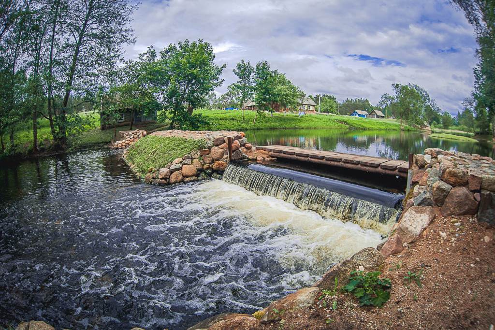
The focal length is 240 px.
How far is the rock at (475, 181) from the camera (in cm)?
380.3
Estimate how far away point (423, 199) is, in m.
4.35
